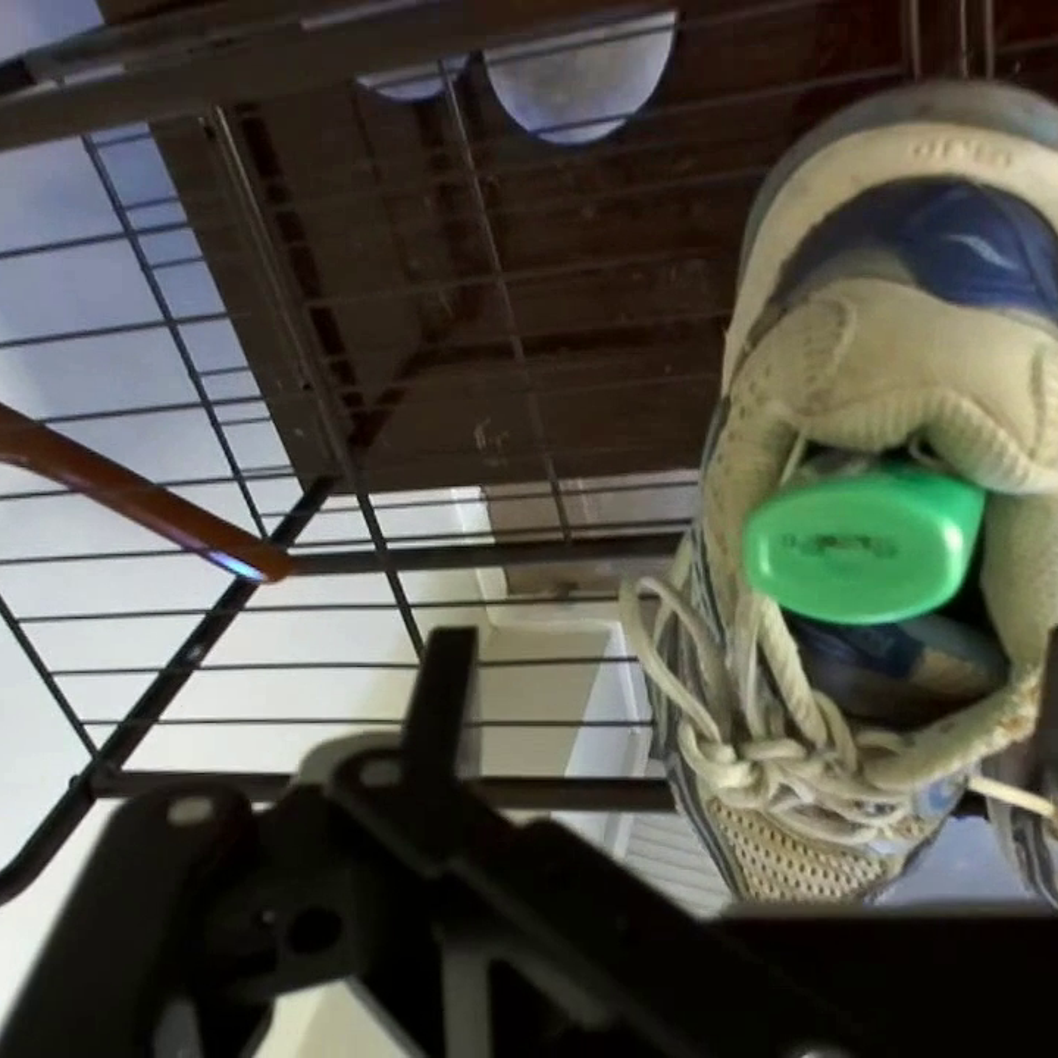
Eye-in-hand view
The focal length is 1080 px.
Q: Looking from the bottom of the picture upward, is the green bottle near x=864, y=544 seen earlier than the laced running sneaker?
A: yes
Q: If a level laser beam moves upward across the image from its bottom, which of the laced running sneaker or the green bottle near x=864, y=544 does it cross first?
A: the green bottle
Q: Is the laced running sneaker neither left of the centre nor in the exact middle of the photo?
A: yes
